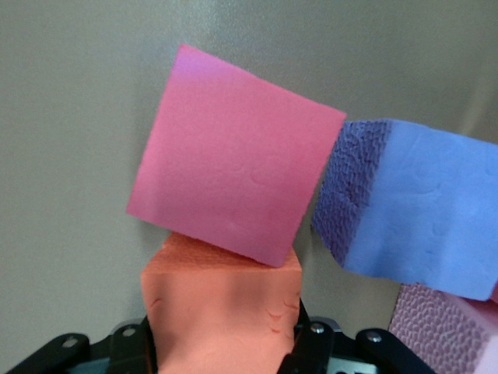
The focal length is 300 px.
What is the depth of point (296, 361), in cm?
8.8
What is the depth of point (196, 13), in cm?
14.5
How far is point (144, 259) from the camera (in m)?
0.169
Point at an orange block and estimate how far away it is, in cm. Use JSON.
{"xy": [223, 309], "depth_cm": 10.6}
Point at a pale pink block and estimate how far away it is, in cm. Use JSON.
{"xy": [239, 148], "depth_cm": 9.6}
